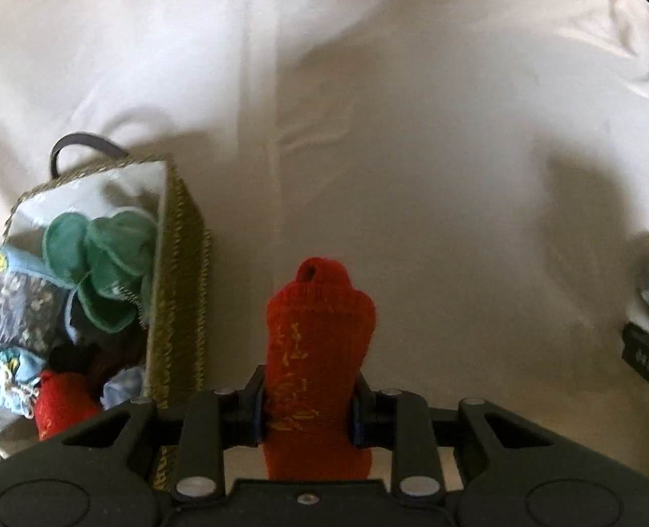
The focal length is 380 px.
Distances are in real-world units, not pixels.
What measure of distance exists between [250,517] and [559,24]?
1.458 ft

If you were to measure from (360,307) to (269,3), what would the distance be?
1.135 feet

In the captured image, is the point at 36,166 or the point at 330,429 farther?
the point at 36,166

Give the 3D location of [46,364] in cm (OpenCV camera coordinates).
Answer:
(-20.4, 7.0, 21.6)

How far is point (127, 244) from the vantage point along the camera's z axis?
0.201 metres

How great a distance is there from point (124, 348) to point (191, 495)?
0.711ft

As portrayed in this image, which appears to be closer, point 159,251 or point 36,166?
point 159,251

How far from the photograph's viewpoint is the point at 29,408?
19.9 cm

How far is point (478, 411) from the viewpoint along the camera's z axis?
0.277 feet

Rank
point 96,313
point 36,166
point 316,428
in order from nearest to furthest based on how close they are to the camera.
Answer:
point 316,428 < point 96,313 < point 36,166

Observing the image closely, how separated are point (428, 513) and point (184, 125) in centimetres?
32.3

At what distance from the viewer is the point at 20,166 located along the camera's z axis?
274 millimetres

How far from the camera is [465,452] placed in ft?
0.264

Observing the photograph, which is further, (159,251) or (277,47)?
(277,47)

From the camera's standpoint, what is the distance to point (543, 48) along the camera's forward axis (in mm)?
265

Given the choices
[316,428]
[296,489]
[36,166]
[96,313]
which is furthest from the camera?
[36,166]

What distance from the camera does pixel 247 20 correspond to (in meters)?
0.311

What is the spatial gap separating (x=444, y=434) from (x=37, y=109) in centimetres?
41.3

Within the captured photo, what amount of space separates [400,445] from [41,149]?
15.47 inches

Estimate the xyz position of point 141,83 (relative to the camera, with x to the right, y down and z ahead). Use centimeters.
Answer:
(-17.1, -17.6, 30.1)

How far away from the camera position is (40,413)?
18.6 cm

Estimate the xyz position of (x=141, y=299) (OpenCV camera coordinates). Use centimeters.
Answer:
(-10.7, 1.9, 20.3)

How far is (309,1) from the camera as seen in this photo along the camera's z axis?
306mm
